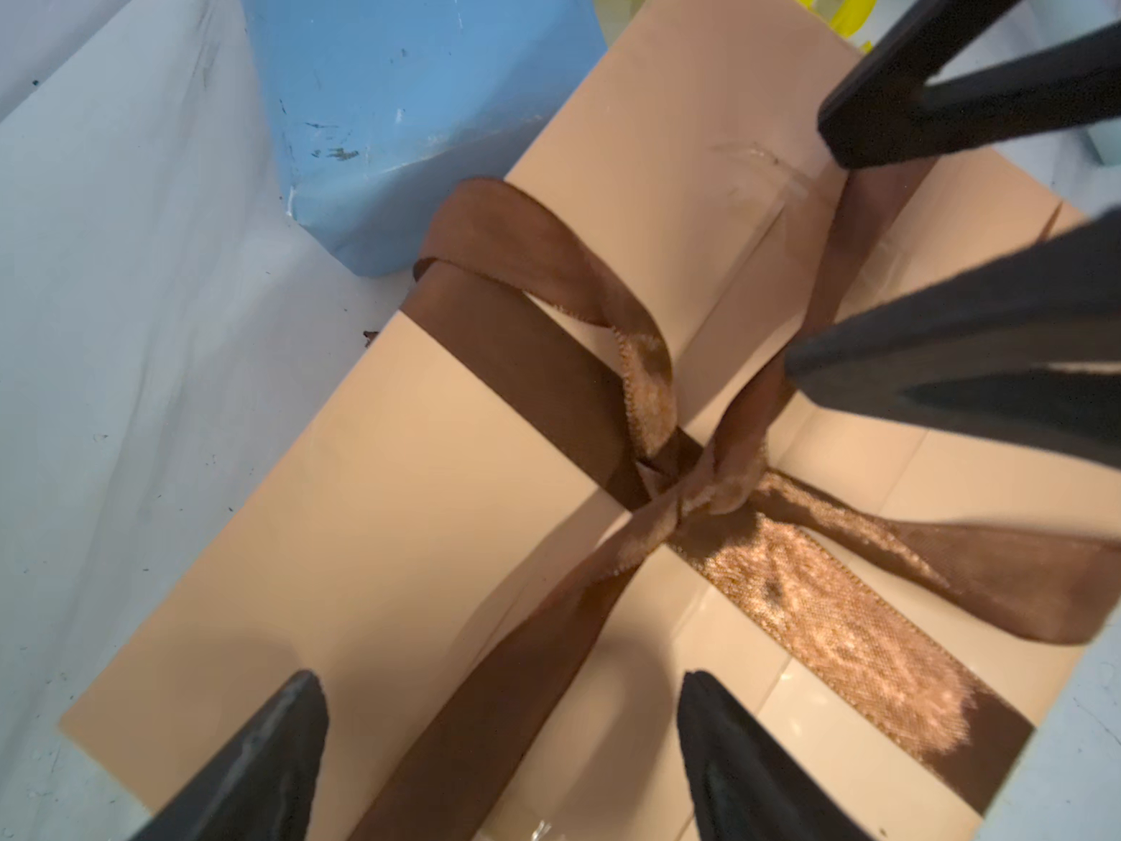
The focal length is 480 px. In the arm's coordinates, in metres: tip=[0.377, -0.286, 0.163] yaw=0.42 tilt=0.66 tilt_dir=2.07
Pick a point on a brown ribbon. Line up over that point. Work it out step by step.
Brown ribbon: at (704, 498)
Going straight down, the gripper lands at: (510, 696)
Error right in the image ≈ 0.040 m
Error up in the image ≈ 0.037 m
Image right, in the arm's axes = (cos(yaw), sin(yaw)) = (cos(0.42), sin(0.42)) = (0.913, 0.408)
Image up, in the arm's axes = (-sin(yaw), cos(yaw)) = (-0.408, 0.913)
Move = error right × image right + error up × image up = 0.040 × (0.913, 0.408) + 0.037 × (-0.408, 0.913) = (0.021, 0.050) m
Target = tip + move = (0.377, -0.286) + (0.021, 0.050) = (0.398, -0.236) m
Distance to move = √(0.021² + 0.050²) = 0.054 m
Lined up before the move (within 0.02 m)? 0.054 ≥ 0.02, so no
